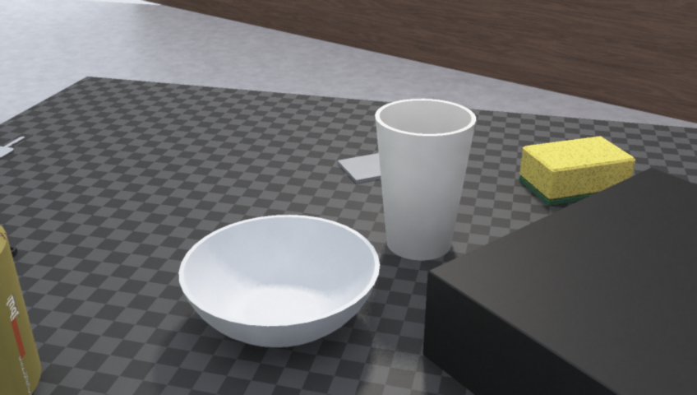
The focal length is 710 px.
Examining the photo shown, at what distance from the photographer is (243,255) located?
0.53 meters

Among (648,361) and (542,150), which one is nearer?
(648,361)

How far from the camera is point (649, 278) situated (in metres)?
0.43

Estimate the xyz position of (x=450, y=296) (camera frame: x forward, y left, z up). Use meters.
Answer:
(0.425, -0.061, -0.059)

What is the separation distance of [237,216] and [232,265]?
0.11 m

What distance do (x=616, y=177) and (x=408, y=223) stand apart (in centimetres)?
22.8

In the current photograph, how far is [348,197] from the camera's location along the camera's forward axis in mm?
663

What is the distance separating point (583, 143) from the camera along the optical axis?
0.68 meters

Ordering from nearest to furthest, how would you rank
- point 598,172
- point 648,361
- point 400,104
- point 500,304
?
point 648,361 → point 500,304 → point 400,104 → point 598,172

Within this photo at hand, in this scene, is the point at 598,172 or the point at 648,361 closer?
the point at 648,361

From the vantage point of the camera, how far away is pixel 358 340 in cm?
48.0

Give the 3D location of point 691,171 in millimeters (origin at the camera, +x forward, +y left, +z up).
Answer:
(710, -343, 26)

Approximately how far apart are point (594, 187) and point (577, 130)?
0.17 m

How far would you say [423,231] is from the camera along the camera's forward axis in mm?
551

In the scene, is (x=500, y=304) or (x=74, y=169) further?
(x=74, y=169)

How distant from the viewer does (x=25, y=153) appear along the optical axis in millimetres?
752

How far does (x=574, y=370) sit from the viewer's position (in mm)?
360

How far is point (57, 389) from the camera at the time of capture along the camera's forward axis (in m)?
0.44

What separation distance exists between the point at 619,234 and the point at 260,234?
25.6cm

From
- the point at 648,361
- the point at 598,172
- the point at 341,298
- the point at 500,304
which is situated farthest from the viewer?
the point at 598,172

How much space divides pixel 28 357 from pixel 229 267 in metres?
0.15

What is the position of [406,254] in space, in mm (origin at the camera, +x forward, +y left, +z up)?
(568, -46, -46)

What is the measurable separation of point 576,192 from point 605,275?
230 mm
